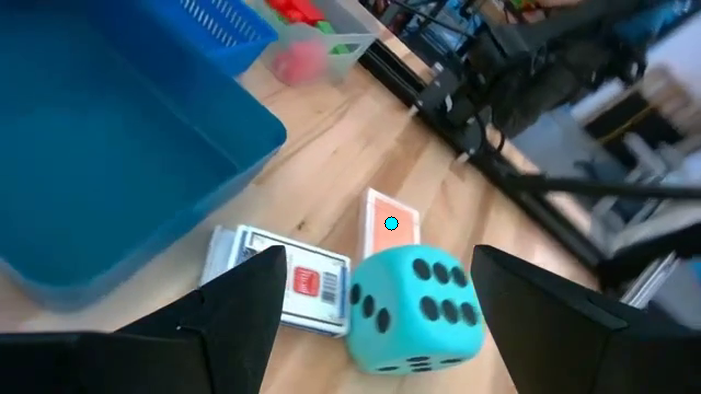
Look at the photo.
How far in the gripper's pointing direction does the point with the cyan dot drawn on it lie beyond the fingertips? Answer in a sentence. Along where the gripper points, the separation between its tips and the point with the cyan dot drawn on it is 23.5 cm.
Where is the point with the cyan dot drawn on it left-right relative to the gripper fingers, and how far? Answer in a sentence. The side offset from the fingertips to the point with the cyan dot drawn on it works out to 2.8 cm right.
